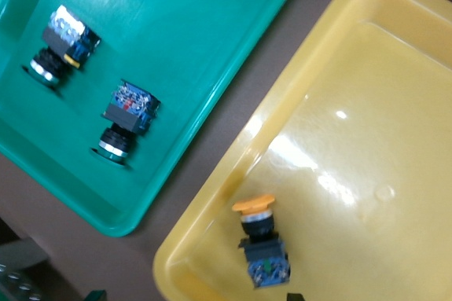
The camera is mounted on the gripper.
**Question:** If the yellow tray at (356, 139) were pushed to the left in the image, would it end up nearer the photo's centre?
**Answer:** Yes.

**Question:** Turning the camera which way, left or right, would fail to move the yellow tray at (356, 139) toward the centre of the frame?
**Answer:** Left.

